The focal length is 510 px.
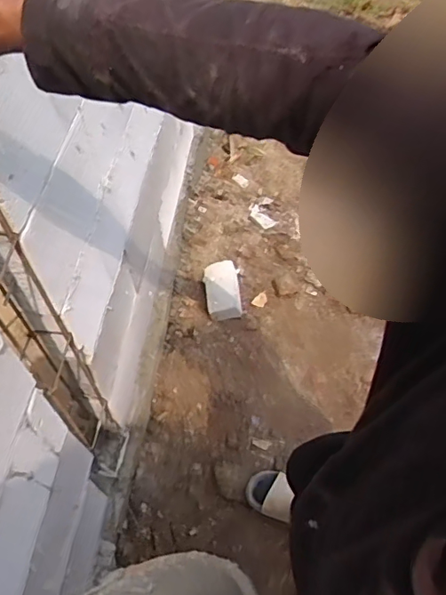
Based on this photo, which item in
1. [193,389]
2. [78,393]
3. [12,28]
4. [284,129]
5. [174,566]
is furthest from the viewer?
[193,389]

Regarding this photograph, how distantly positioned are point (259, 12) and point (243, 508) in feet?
4.007

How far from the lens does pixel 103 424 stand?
1.279m

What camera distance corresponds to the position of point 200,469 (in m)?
1.336

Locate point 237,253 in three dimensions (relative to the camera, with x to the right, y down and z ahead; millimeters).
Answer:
(51, -152, 1772)

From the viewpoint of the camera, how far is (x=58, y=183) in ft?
2.578

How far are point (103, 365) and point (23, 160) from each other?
565 millimetres

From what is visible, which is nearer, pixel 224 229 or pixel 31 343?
pixel 31 343

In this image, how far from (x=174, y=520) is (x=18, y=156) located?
0.973 meters

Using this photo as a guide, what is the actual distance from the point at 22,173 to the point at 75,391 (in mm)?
562

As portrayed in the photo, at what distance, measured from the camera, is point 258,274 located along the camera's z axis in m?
1.714

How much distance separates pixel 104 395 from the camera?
3.750ft

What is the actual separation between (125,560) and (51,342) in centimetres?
59.4

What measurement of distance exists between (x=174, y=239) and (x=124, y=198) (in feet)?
2.038

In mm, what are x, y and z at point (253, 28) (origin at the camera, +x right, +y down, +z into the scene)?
(20, -172, 322)

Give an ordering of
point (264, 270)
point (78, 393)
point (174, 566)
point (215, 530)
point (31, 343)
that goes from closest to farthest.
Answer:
point (174, 566), point (31, 343), point (78, 393), point (215, 530), point (264, 270)

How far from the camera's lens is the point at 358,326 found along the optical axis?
160.6 cm

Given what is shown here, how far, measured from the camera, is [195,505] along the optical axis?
129.1cm

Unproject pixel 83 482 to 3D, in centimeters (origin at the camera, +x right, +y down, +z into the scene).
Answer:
(-28.3, 37.6, 103.8)

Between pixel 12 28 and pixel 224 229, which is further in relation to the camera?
pixel 224 229

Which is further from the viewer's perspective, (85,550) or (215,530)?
(215,530)

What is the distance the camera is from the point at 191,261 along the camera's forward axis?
1753 mm

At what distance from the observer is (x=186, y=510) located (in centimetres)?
128.6
